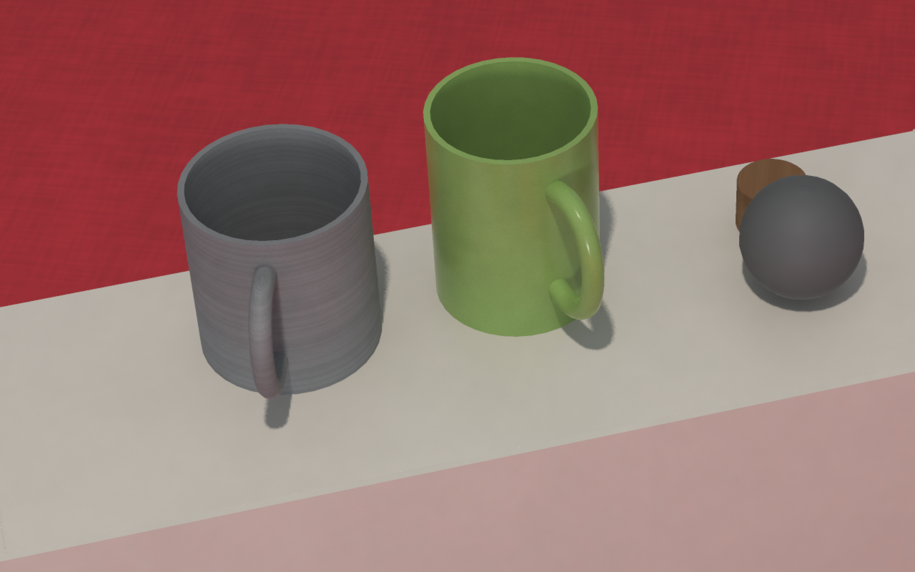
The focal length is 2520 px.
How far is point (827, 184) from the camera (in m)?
1.136
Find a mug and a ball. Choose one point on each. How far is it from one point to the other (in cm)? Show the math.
Mug: pixel (516, 210), depth ≈ 109.9 cm
Ball: pixel (801, 237), depth ≈ 111.9 cm
Offset in the image plane ≈ 12.8 cm
Depth offset = 111.9 - 109.9 = 2.0 cm
Total distance = √(offset in the image plane² + depth offset²) = √(12.8² + 2.0²) = 13.0 cm
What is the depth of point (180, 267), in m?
1.828
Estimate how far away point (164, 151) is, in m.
1.932
